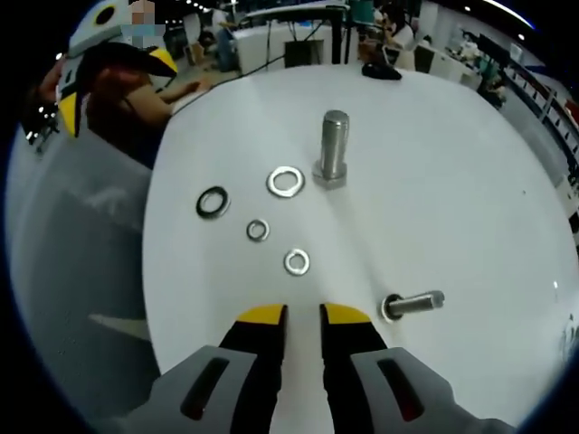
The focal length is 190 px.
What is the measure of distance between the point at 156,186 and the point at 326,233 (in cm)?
20.9

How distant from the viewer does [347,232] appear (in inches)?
5.86

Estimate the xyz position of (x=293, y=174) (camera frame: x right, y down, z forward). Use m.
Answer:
(-0.002, -0.043, 0.181)

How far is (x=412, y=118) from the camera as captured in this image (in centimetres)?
23.1

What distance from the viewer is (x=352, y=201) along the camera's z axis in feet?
0.534

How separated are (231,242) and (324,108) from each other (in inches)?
8.76

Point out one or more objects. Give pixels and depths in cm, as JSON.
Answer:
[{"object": "small washers", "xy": [297, 263], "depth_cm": 14.0}, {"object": "small bolt", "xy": [411, 303], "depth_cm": 8.4}, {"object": "large bolt", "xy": [334, 145], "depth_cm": 13.3}]

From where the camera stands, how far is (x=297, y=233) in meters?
0.151

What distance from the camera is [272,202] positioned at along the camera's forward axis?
16.7 cm

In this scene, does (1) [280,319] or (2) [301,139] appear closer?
(1) [280,319]

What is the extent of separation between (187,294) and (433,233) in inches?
8.65

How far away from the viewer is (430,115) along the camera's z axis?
0.243m

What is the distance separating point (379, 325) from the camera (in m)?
0.112

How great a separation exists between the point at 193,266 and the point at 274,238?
7.4cm

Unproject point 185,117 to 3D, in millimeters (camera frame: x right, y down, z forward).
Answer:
(-200, -185, 268)

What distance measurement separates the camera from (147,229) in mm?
162

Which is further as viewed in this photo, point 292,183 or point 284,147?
point 284,147

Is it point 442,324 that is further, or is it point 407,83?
point 407,83
